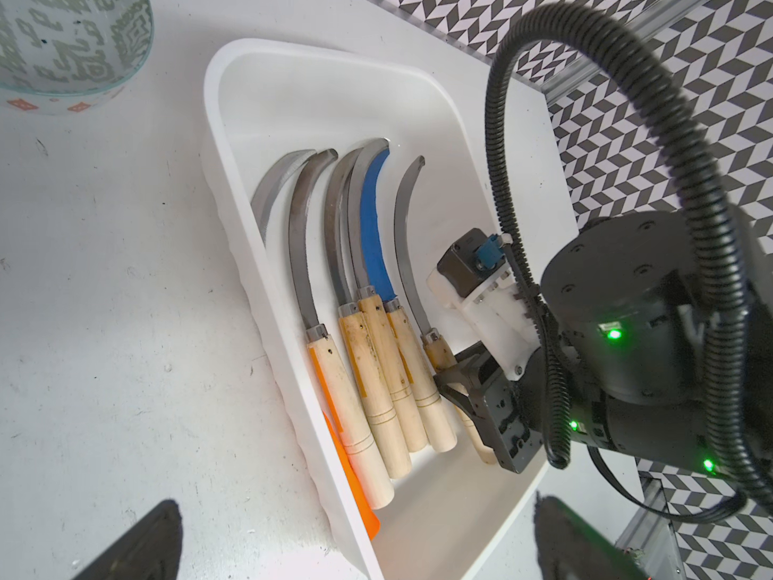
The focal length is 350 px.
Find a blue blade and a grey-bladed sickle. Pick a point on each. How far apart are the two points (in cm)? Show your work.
Blue blade: at (369, 206), depth ≈ 34.3 cm
Grey-bladed sickle: at (287, 166), depth ≈ 30.6 cm
Offset in the image plane ≈ 7.7 cm
Depth offset = 34.3 - 30.6 = 3.7 cm
Total distance = √(offset in the image plane² + depth offset²) = √(7.7² + 3.7²) = 8.5 cm
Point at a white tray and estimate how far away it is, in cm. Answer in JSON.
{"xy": [287, 95], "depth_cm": 28.1}
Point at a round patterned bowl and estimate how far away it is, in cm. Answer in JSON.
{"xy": [36, 35], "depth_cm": 20.4}
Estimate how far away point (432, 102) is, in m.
0.363
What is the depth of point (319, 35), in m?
0.365
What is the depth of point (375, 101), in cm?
34.6
